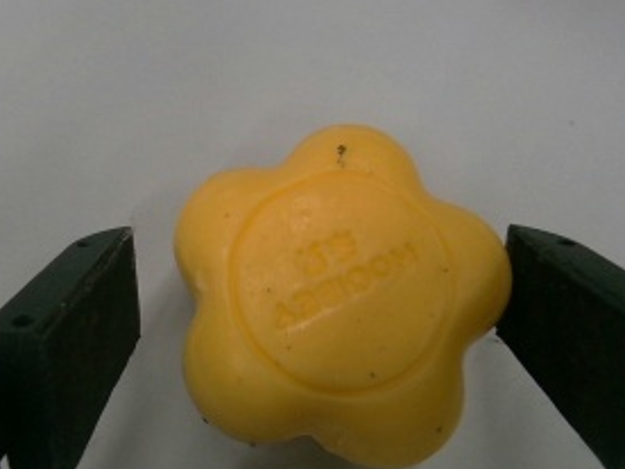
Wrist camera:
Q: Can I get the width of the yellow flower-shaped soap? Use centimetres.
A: 6.0
